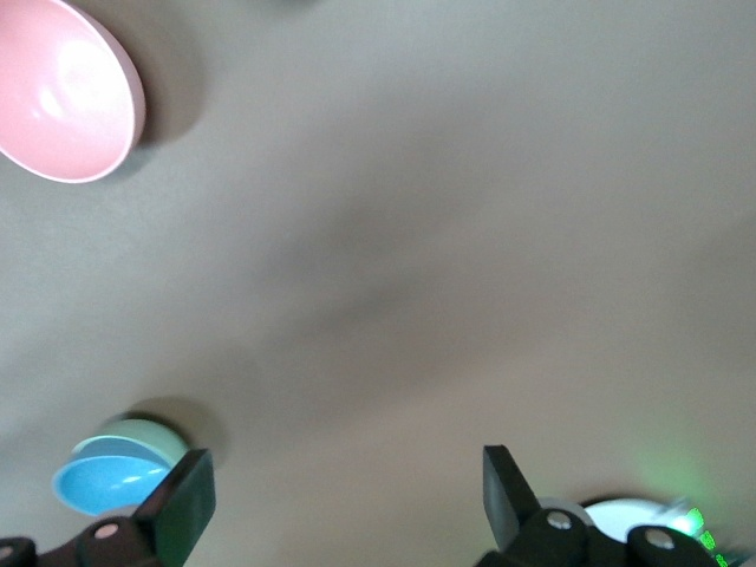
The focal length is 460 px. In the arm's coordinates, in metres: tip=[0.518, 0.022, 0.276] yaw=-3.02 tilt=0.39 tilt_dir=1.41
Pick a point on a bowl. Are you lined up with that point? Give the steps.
Bowl: pixel (72, 93)
Where the gripper would land: (401, 206)
Offset right in the picture ≈ -0.272 m
Offset up in the picture ≈ 0.095 m
Picture right, in the arm's axes = (cos(yaw), sin(yaw)) = (cos(-3.02), sin(-3.02)) = (-0.993, -0.121)
Picture up, in the arm's axes = (-sin(yaw), cos(yaw)) = (0.121, -0.993)
Move = offset right × picture right + offset up × picture up = -0.272 × (-0.993, -0.121) + 0.095 × (0.121, -0.993) = (0.282, -0.061) m
New position = tip + move = (0.518, 0.022) + (0.282, -0.061) = (0.800, -0.039) m
Length of the move = √(0.282² + (-0.061)²) = 0.289 m
Lined up (within 0.02 m)? 0.289 ≥ 0.02, so no
